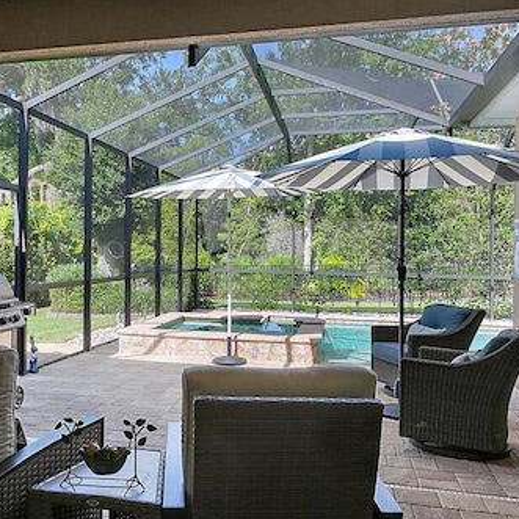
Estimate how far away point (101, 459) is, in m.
2.27
